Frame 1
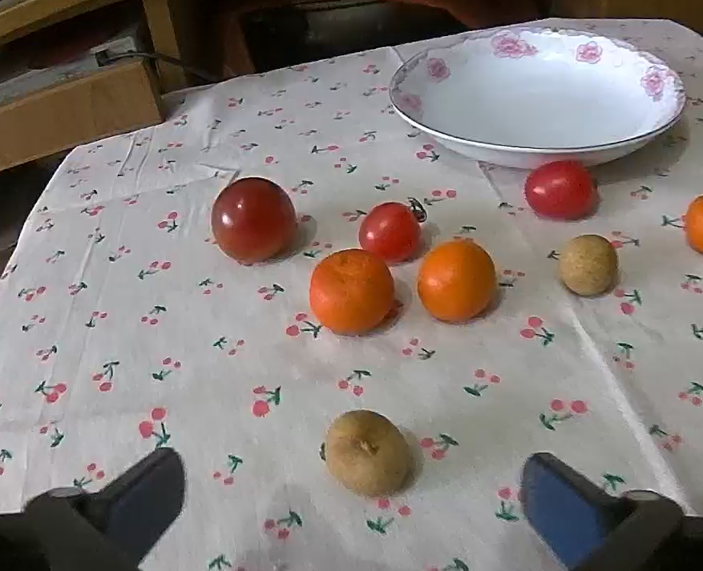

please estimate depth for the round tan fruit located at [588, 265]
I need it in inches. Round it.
9 in.
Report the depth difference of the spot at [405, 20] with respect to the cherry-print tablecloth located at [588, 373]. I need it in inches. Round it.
13 in.
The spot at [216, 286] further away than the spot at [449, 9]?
No.
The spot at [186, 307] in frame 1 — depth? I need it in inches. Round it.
11 in.
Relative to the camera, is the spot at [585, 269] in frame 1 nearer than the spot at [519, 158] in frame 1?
Yes.
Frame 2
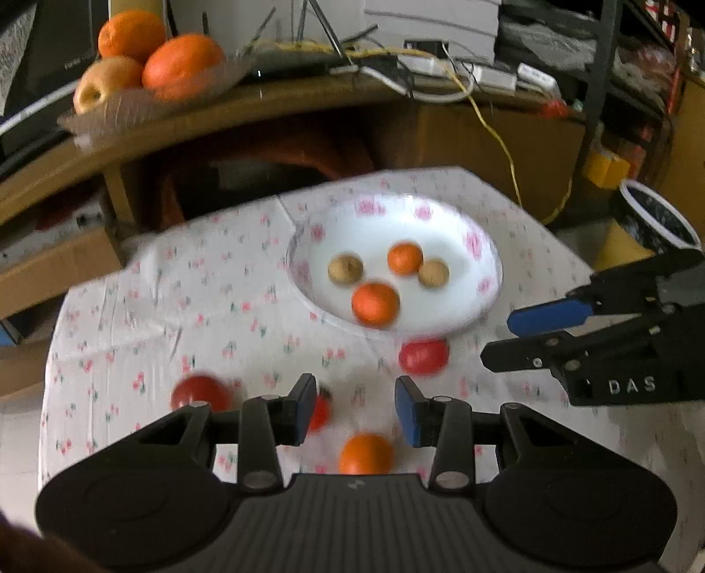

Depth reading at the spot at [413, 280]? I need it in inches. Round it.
11 in.
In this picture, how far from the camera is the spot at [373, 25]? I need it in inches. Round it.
21 in.
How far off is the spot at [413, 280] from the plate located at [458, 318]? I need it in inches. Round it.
2 in.
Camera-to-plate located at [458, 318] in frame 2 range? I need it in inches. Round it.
9 in.
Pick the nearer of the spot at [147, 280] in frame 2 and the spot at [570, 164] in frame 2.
The spot at [147, 280] in frame 2.
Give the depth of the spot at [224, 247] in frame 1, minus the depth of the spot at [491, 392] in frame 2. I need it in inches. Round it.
3 in.
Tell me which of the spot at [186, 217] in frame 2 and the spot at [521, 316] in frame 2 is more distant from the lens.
The spot at [186, 217] in frame 2.
